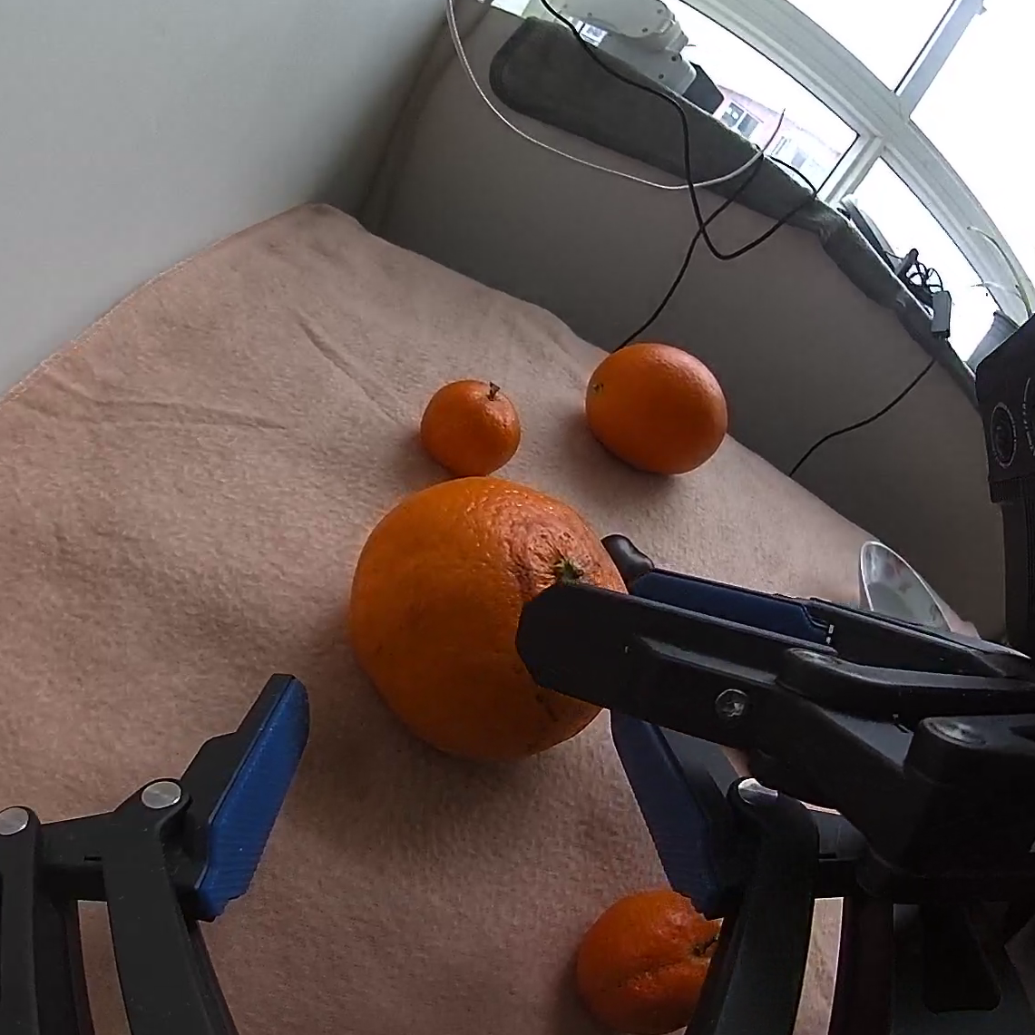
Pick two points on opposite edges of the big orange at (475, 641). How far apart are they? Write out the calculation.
Actual span ≈ 6.5 cm
Endpoints: (454, 753), (507, 481)
Apparent span = √((507 − 454)² + (753 − 481)²) = 277 px
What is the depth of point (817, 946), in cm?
13.1
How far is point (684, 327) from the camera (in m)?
0.440
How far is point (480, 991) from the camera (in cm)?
9.8
